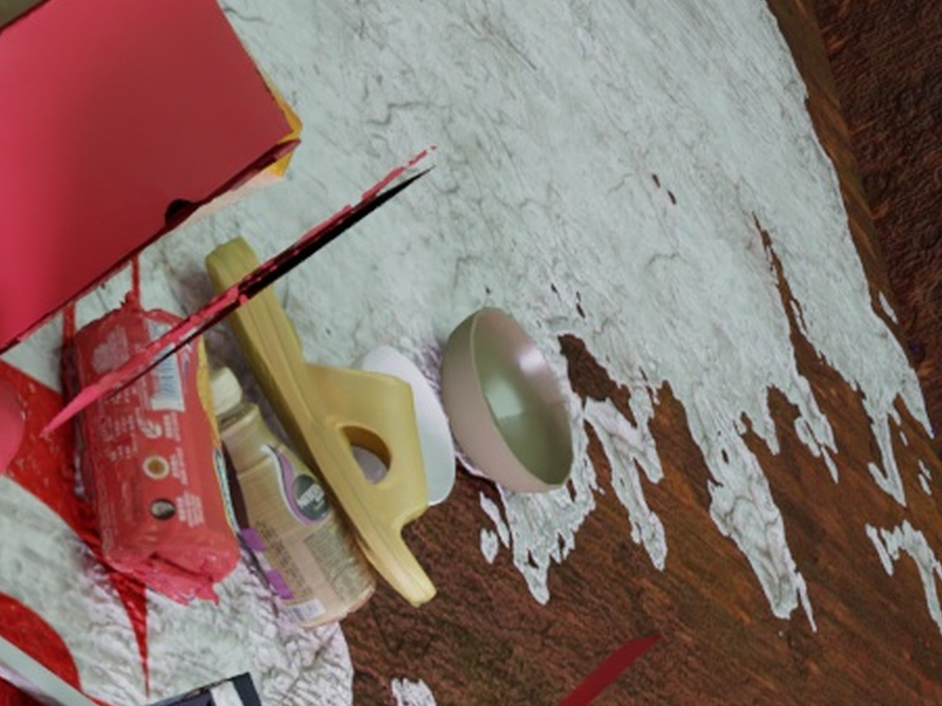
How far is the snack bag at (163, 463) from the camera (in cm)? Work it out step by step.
Endpoints: (134, 286), (200, 599)
Real size ≈ 17.8 cm
Size in the image = √((200 − 134)² + (599 − 286)²) = 320 px
Focal length ≈ 1920 px
Depth = focal length × real size / size in the image = 1920 × 17.8 / 320 = 106.8 cm
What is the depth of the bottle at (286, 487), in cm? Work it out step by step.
Endpoints: (206, 350), (355, 611)
Real size ≈ 18.3 cm
Size in the image = √((355 − 206)² + (611 − 350)²) = 301 px
Depth = focal length × real size / size in the image = 1920 × 18.3 / 301 = 116.7 cm
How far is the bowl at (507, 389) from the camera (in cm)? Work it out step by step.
Endpoints: (479, 309), (541, 492)
Real size ≈ 15.1 cm
Size in the image = √((541 − 479)² + (492 − 309)²) = 193 px
Depth = focal length × real size / size in the image = 1920 × 15.1 / 193 = 150.2 cm
